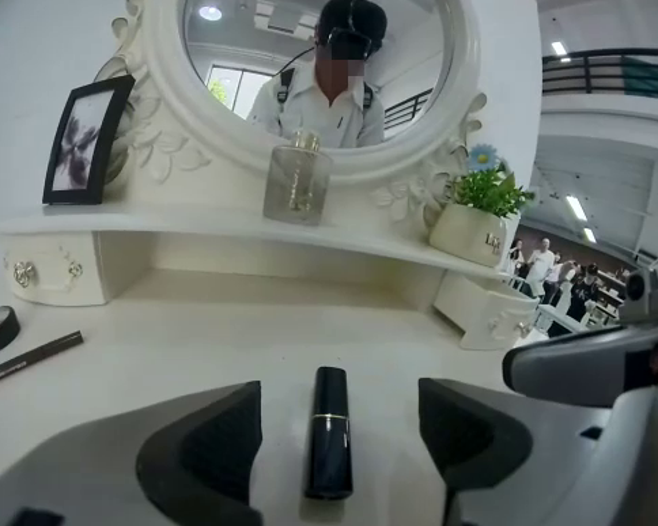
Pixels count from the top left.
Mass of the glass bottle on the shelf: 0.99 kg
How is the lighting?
The scene is evenly and fairly brightly lit, with ceiling lights visible in the background.
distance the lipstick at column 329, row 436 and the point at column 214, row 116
31.8 centimeters
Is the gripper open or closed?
The gripper is open, with its two jaws apart.
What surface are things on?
They are on a white vanity table with a shelf and small drawers.
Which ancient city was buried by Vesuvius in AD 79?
Pompeii was buried when Mount Vesuvius erupted in AD 79.
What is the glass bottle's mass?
0.99 kg
